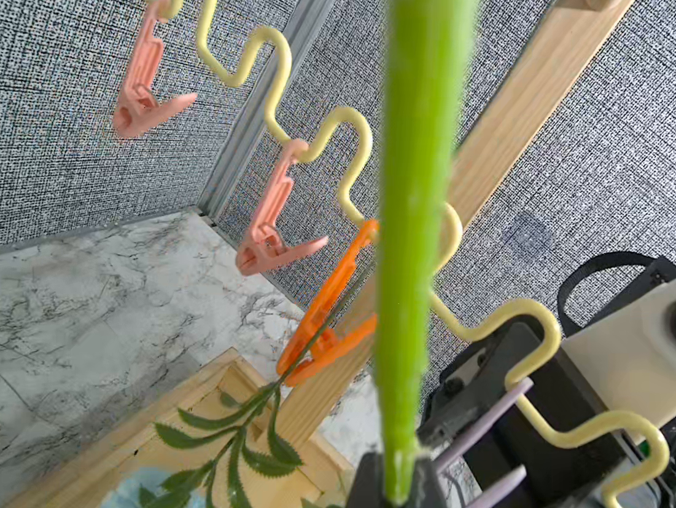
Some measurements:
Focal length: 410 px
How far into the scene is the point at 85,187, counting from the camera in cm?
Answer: 58.9 centimetres
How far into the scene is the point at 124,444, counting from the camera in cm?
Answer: 40.0 centimetres
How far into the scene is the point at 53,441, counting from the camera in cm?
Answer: 41.2 centimetres
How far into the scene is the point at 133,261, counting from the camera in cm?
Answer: 61.6 centimetres
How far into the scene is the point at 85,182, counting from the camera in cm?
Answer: 58.4 centimetres
